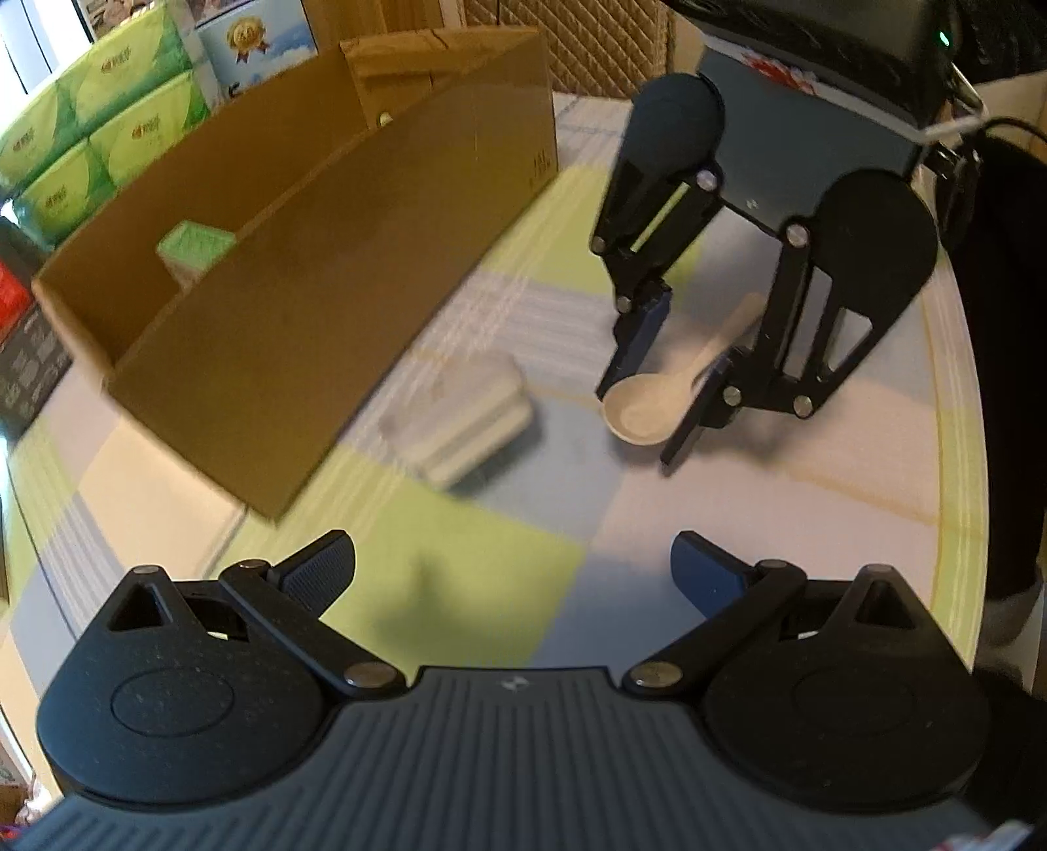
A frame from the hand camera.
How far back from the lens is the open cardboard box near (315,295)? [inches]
7.9 in
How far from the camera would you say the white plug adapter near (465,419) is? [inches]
7.5 in
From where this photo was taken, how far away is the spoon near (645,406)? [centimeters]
21.2 cm
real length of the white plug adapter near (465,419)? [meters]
0.063 m
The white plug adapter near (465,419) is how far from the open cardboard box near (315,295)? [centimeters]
9.0 cm
